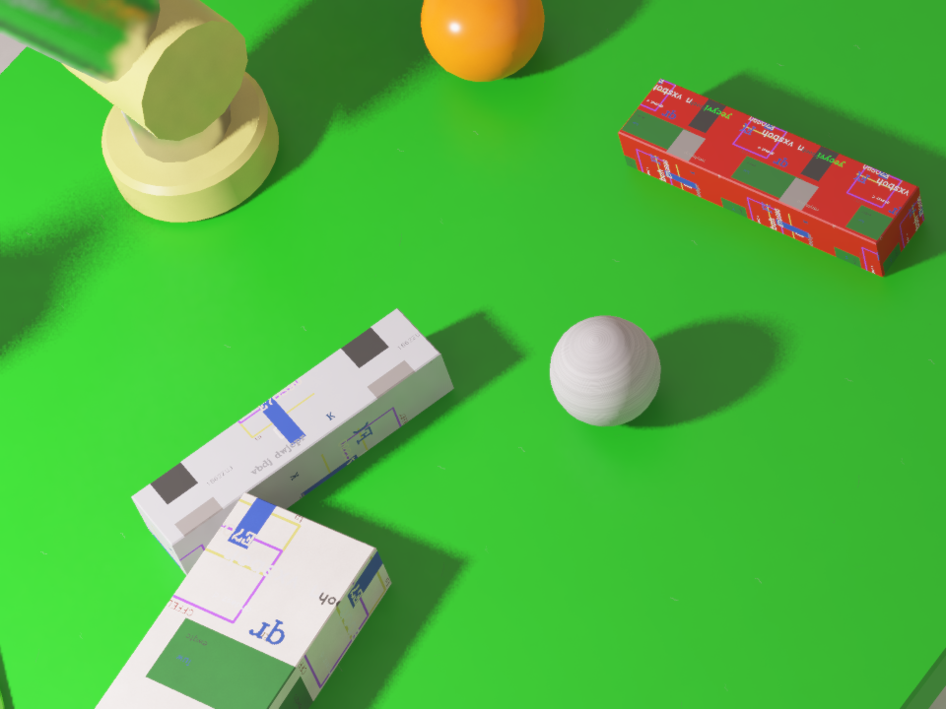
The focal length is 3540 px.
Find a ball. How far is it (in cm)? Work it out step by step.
Location: (605, 370)
Edge pixels: (550, 370), (660, 370)
Span in the image = 660 − 550 = 110 px
True span ≈ 6.2 cm
Distance from the camera = focal length × true span ÷ span in the image = 3540 × 6.2 ÷ 110 = 199.5 cm
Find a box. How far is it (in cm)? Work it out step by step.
Location: (773, 176)
Edge pixels: (633, 115), (912, 237)
Span in the image = √((912 − 633)² + (237 − 115)²) = 305 px
True span ≈ 18.4 cm
Distance from the camera = focal length × true span ÷ span in the image = 3540 × 18.4 ÷ 305 = 213.6 cm
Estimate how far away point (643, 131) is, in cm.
208.8
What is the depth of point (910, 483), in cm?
195.1
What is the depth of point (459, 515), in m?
2.002
